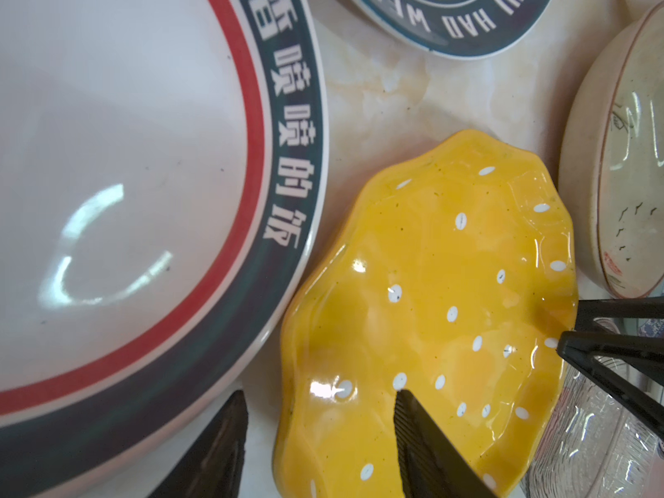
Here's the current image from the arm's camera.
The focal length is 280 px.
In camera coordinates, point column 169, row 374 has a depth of 84 mm.
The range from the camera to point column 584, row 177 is 165 mm.
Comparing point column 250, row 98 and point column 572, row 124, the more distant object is point column 572, row 124.
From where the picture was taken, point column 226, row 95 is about 86 mm away.
